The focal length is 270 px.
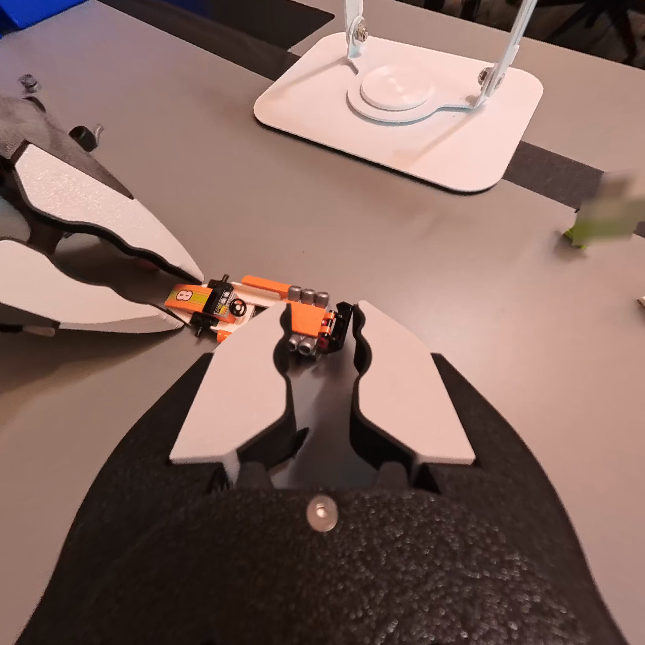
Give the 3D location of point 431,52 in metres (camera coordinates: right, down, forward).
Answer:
(0.108, -0.267, 0.268)

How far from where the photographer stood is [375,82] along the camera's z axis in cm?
24.1

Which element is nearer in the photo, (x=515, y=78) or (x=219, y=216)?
(x=219, y=216)

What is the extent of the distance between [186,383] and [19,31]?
0.59 m

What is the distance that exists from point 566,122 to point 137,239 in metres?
0.34

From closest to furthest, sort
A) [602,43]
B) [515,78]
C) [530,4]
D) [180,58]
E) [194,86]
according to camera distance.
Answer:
[530,4]
[515,78]
[194,86]
[180,58]
[602,43]

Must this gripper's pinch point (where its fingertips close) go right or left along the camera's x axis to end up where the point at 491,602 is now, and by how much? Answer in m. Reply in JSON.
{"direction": "right", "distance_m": 0.025}

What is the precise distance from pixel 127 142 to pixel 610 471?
41.5 centimetres

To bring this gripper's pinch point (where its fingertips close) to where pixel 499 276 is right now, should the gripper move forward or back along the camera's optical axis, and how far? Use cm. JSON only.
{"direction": "forward", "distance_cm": 3.1}

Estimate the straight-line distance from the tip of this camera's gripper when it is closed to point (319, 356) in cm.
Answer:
3.3

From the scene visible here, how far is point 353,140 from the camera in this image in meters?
0.23

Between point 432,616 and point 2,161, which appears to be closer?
point 432,616

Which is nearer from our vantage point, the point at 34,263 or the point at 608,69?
the point at 34,263

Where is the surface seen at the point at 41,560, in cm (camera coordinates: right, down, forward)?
(-13.5, 11.4, 13.0)

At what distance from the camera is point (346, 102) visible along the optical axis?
0.25 metres

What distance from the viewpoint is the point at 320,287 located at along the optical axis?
180 mm

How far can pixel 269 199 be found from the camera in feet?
0.70

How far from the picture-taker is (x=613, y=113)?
22.6 centimetres

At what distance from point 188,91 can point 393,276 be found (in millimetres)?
291

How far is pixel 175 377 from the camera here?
16.2cm

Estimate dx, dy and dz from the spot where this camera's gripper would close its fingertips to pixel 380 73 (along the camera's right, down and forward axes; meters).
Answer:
(0.053, -0.217, 0.101)

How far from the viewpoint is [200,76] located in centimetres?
28.5

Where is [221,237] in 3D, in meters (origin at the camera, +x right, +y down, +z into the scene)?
(-0.075, -0.063, 0.201)

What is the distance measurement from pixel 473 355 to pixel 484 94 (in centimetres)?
21.9

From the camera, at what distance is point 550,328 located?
16.0 cm

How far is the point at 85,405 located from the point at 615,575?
0.27 metres

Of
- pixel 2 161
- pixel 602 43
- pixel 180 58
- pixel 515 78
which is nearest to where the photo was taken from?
pixel 2 161
